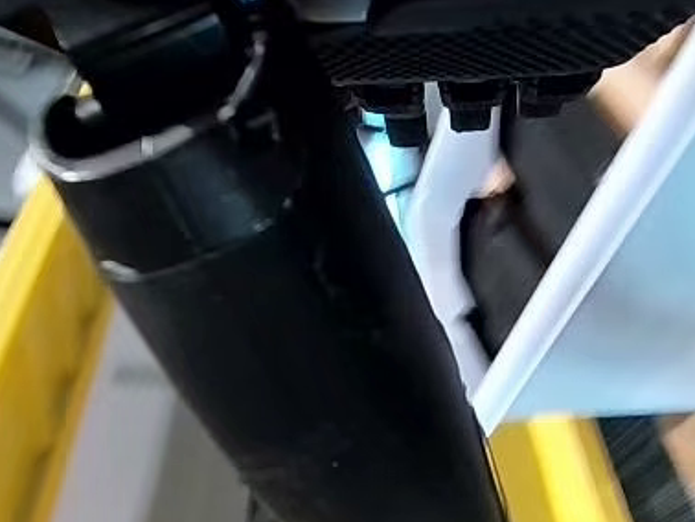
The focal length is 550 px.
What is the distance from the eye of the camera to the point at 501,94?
0.325 ft

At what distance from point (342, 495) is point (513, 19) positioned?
0.216ft

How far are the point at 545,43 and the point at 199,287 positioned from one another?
0.049m

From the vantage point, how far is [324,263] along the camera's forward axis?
0.066 metres

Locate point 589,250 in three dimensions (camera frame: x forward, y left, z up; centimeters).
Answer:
(36.9, -16.8, 0.7)

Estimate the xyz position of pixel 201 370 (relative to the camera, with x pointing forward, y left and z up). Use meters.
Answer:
(0.069, 0.017, -0.013)

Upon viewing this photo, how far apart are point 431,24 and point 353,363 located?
4.1 centimetres

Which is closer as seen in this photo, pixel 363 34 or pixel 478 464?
pixel 363 34

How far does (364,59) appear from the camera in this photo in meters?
0.069

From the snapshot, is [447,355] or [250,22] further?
[447,355]

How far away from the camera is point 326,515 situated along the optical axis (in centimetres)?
8.1

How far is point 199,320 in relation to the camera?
6.5cm

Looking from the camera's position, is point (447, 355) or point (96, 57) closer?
point (96, 57)

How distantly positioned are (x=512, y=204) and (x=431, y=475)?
1.989 ft

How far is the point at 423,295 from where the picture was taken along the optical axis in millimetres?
79

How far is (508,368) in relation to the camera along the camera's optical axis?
0.440m

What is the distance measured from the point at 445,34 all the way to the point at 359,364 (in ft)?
0.136

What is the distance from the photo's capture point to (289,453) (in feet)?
0.247

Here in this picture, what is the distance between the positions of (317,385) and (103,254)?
2.9 centimetres

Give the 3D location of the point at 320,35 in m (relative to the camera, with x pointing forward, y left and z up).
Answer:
(0.064, 0.003, 0.025)

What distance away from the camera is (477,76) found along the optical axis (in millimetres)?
73
